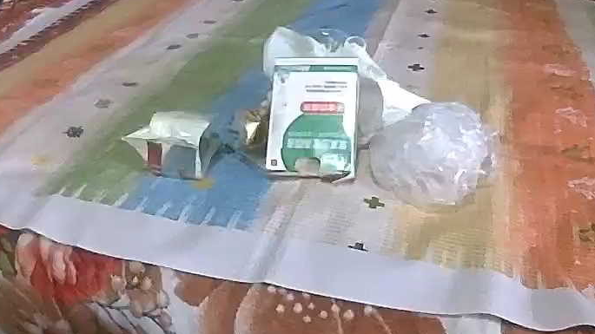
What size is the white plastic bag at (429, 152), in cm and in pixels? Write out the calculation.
Actual size ≈ 8.1 cm
Edges: (398, 119), (470, 195)
Size in the image = √((470 - 398)² + (195 - 119)²) = 105 px
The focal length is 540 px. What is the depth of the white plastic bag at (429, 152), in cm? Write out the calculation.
Depth = focal length × actual size / size in the image = 540 × 8.1 / 105 = 41.7 cm
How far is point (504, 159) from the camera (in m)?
0.458
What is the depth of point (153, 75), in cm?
65.0
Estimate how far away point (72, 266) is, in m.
0.415
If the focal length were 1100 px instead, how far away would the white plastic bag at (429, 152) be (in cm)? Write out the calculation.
Depth = focal length × actual size / size in the image = 1100 × 8.1 / 105 = 84.9 cm
